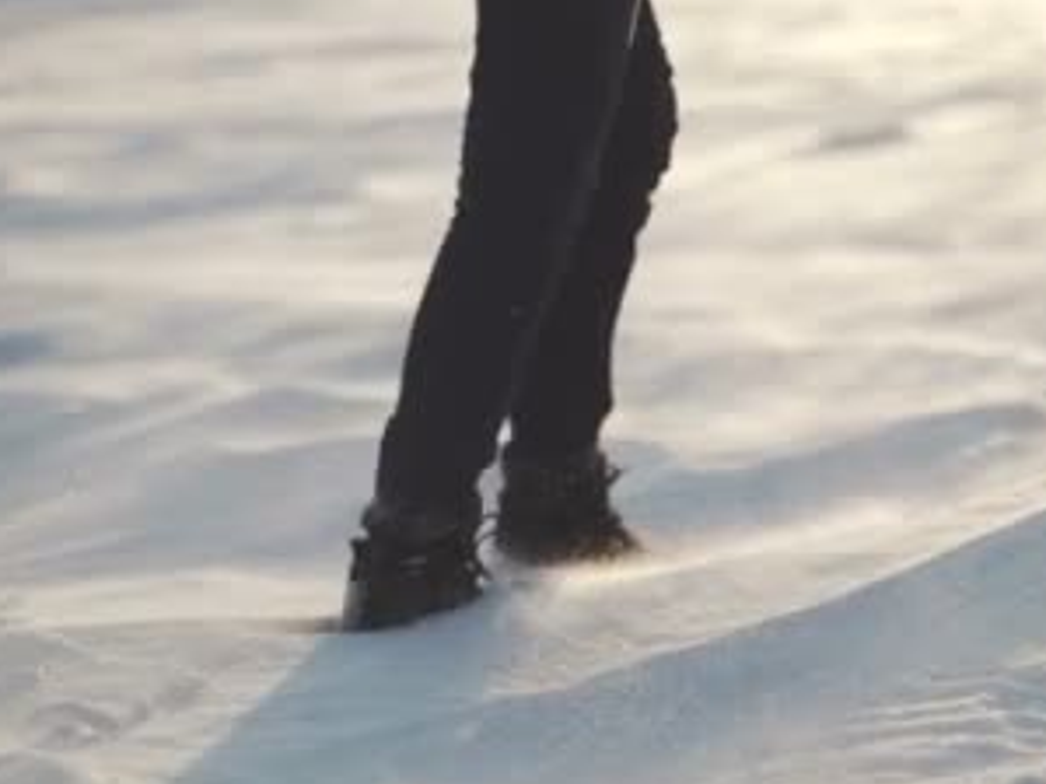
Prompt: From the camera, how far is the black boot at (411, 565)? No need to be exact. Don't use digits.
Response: one hundred seventy-three centimetres

